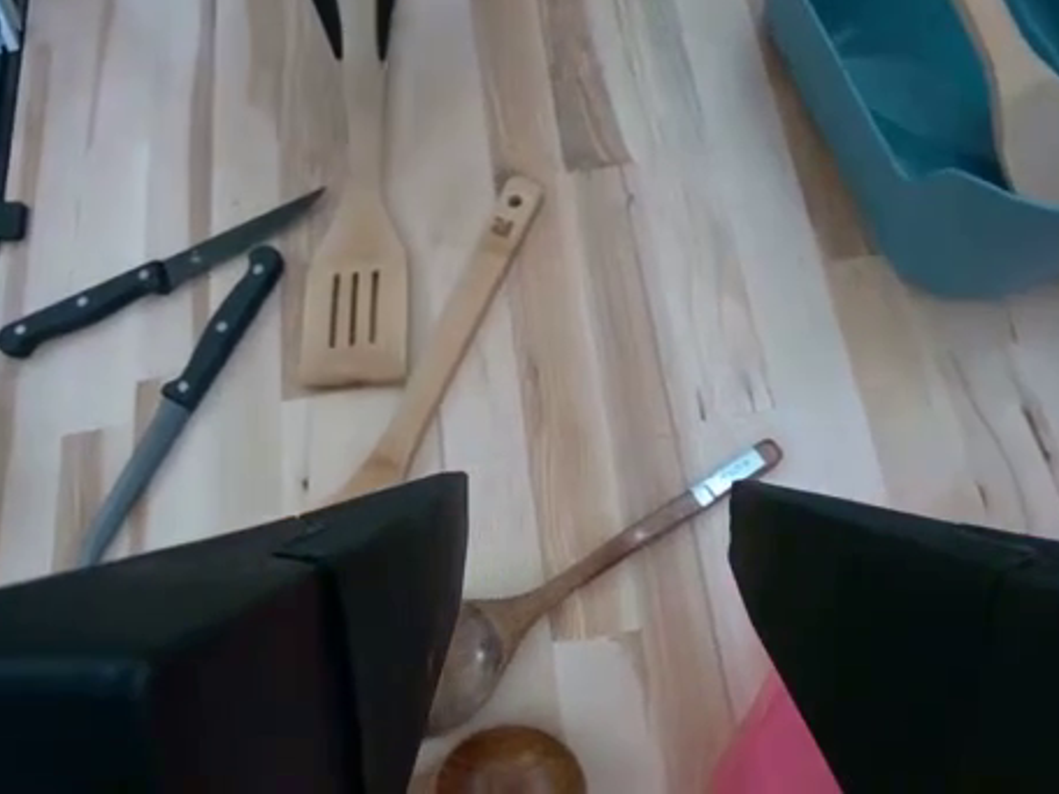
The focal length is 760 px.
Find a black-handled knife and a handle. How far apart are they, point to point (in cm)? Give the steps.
Black-handled knife: pixel (152, 279), depth ≈ 44.4 cm
Handle: pixel (235, 316), depth ≈ 43.1 cm
Gap across the image ≈ 6.0 cm
Depth gap = 44.4 - 43.1 = 1.3 cm
Straight-line distance = √(gap across the image² + depth gap²) = √(6.0² + 1.3²) = 6.1 cm
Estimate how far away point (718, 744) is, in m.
0.35
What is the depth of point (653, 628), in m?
0.37
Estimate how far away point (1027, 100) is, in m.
0.39
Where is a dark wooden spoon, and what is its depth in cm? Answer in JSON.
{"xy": [493, 623], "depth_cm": 36.5}
